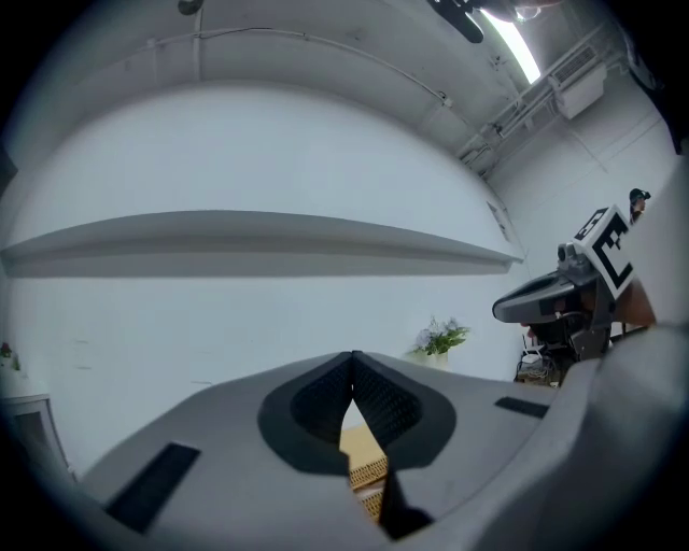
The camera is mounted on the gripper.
### How far does point (418, 344) lie from the point of view of this shot?
roughly 58.9 centimetres

### Tell me the distance from the camera to point (248, 225).
roughly 48.7 centimetres

### Please estimate how far point (248, 225) lies from point (285, 295).
roughly 27.3 centimetres

### Camera-to-point (285, 295) range?
roughly 54.7 centimetres

